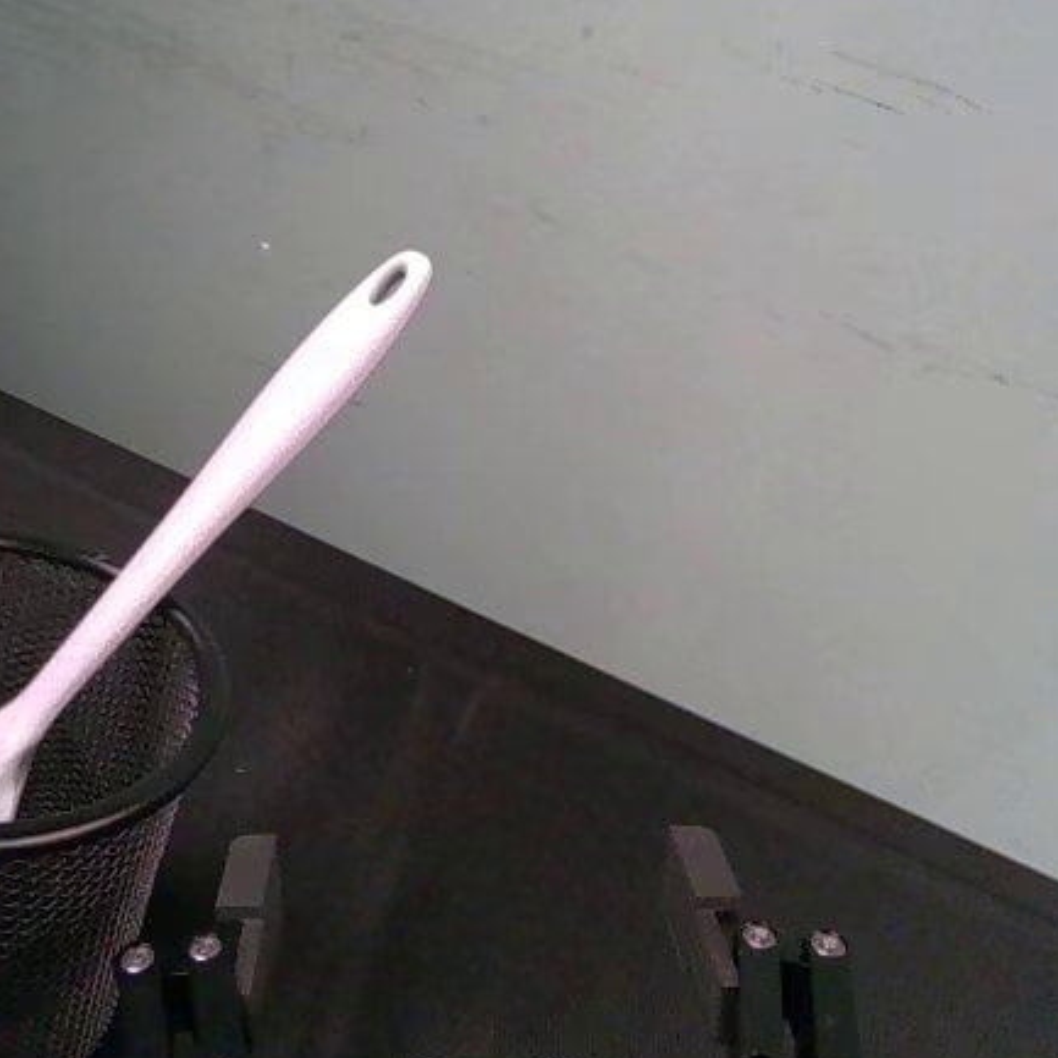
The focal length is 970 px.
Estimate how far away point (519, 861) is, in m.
0.322
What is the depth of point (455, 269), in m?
0.699
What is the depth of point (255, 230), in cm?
73.5
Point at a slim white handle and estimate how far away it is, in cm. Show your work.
Location: (340, 353)
Edge pixels: (7, 729), (425, 258)
Size in pixels = sqrt((425 - 7)**2 + (729 - 258)**2) = 630 px
True size ~ 13.6 cm
Depth = focal length * true size / size in pixels = 970 * 13.6 / 630 = 20.9 cm
